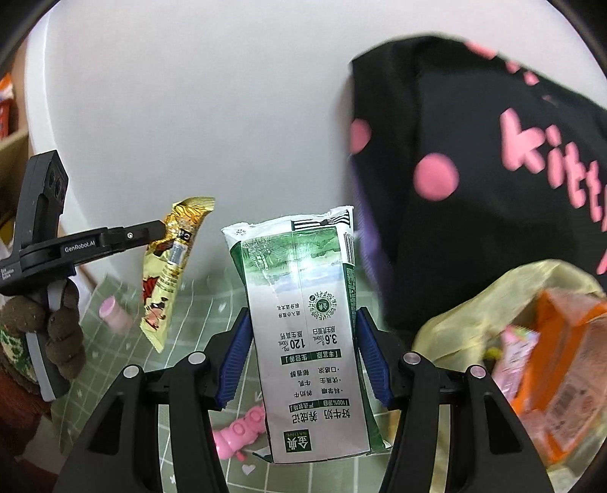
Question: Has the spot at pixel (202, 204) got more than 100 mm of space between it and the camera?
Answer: yes

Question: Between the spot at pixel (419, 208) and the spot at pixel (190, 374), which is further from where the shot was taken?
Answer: spot at pixel (419, 208)

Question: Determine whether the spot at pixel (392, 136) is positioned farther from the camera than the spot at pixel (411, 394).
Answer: yes

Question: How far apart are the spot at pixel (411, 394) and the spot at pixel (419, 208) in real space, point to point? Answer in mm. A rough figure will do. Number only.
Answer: 161

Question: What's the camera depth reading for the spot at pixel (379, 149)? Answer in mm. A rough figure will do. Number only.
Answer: 207

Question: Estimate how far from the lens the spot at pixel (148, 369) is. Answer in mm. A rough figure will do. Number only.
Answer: 288

